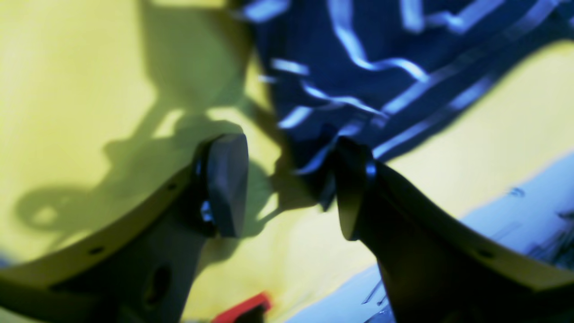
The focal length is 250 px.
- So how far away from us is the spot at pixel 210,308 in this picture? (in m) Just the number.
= 0.221
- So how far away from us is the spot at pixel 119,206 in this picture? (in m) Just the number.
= 0.134
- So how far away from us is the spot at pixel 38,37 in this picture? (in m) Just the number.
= 0.082
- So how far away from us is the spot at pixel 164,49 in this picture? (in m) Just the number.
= 0.097
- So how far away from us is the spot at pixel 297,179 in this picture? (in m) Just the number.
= 0.162
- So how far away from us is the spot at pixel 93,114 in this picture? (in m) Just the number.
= 0.103
